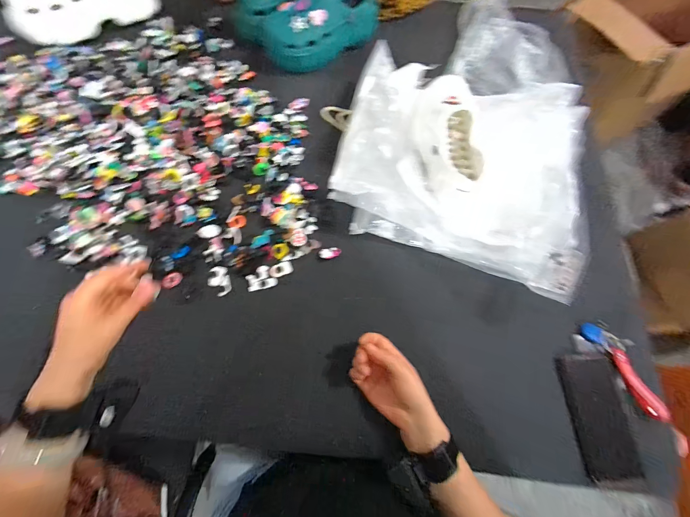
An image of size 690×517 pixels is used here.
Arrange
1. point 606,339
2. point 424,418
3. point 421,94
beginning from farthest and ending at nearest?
1. point 421,94
2. point 606,339
3. point 424,418

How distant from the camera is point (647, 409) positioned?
1.361ft

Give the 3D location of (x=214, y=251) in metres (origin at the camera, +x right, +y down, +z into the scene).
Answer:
(-0.214, -0.012, 0.482)

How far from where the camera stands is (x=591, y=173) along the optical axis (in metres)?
1.52

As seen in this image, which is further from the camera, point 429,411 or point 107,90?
point 107,90

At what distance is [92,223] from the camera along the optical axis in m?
0.50

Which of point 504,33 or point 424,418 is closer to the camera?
point 424,418

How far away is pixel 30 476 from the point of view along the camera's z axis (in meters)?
0.29

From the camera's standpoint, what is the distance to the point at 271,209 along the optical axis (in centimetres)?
50.6

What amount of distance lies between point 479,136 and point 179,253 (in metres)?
0.56

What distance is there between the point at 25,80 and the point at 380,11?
72.8 cm

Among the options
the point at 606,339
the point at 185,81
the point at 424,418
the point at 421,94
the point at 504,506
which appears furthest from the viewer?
the point at 504,506

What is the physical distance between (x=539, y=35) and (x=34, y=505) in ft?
3.51

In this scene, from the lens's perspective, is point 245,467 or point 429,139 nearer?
point 429,139

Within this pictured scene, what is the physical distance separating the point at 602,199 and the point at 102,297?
1966mm

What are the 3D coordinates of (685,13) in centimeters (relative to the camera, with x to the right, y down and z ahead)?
(126.4, -91.2, 108.6)

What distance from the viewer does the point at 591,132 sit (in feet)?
4.95

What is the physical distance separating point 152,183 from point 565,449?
77.8cm

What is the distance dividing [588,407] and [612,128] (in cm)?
160.9

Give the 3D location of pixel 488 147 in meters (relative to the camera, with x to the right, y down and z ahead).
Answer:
(0.259, -0.199, 0.526)

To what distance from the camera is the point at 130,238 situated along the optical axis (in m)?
0.50

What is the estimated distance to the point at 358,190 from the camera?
0.47m

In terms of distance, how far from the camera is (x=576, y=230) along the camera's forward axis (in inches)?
16.49
